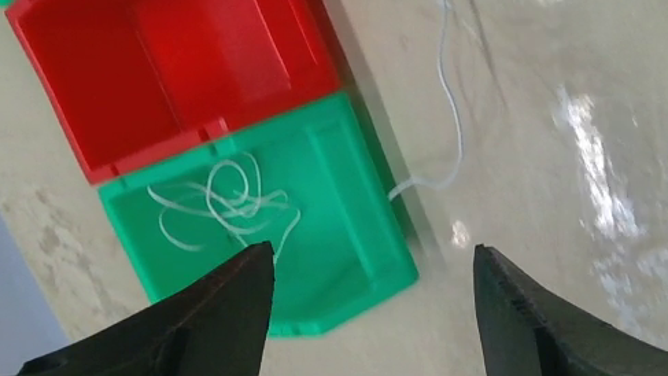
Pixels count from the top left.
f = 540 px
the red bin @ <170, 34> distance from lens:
37 cm
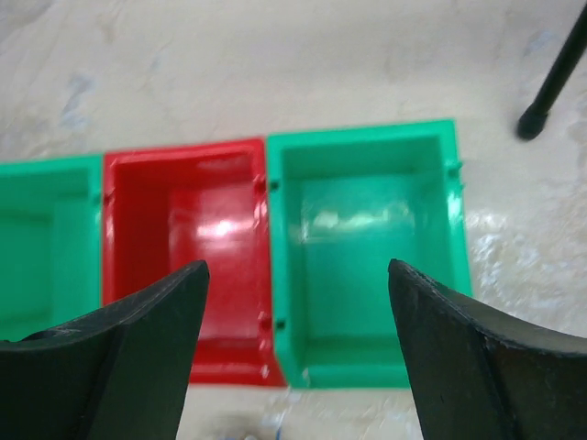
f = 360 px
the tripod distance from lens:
27 cm
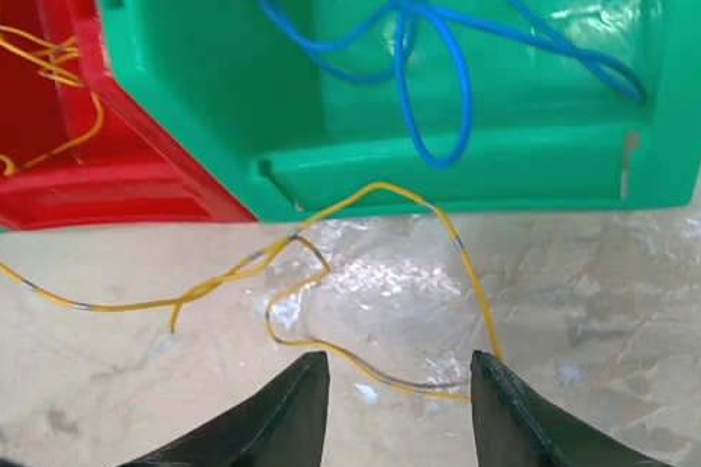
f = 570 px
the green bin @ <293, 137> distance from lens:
17 cm
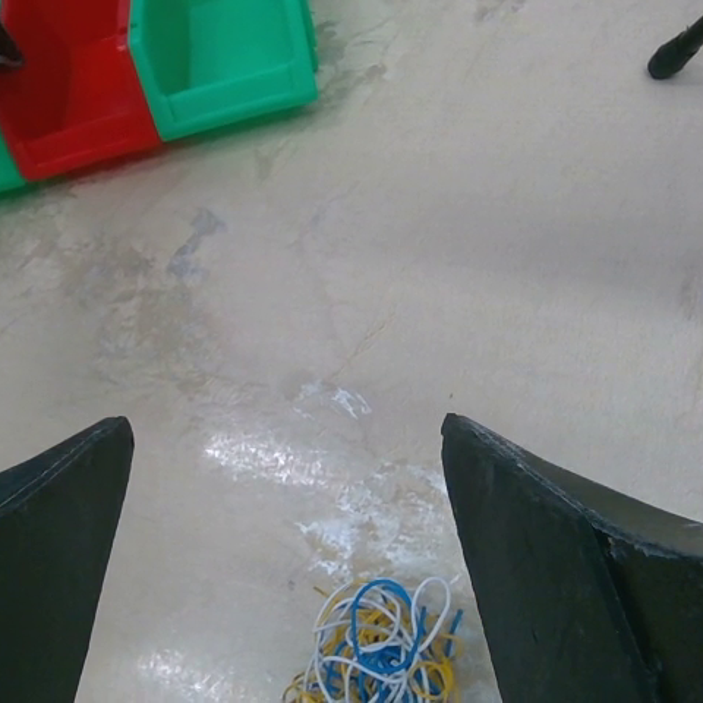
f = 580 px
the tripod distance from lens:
34 cm
